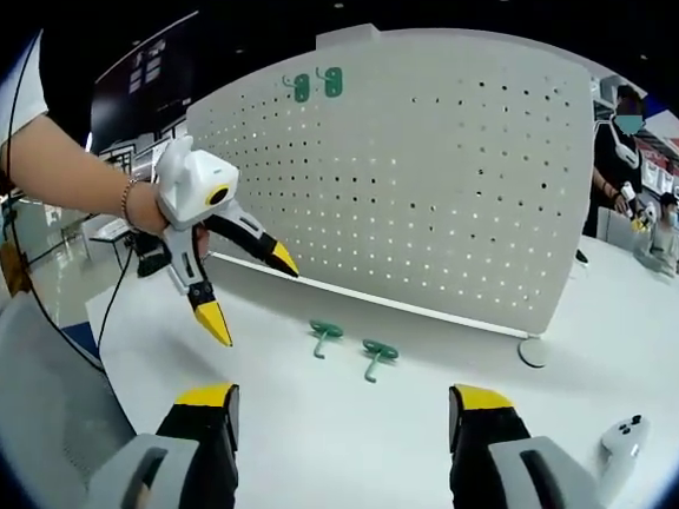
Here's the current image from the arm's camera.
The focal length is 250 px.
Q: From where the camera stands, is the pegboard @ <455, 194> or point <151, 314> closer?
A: the pegboard @ <455, 194>
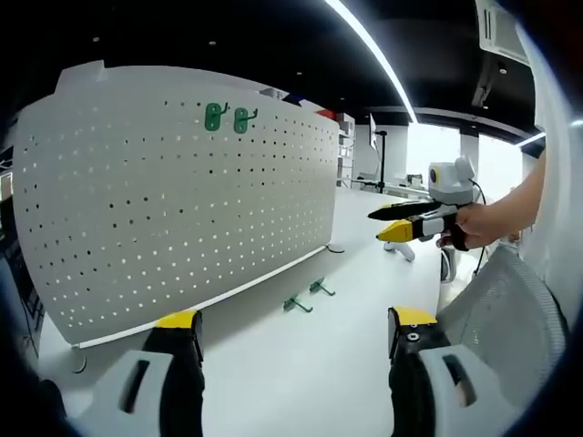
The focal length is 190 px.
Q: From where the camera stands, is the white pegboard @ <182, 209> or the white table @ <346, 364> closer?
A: the white table
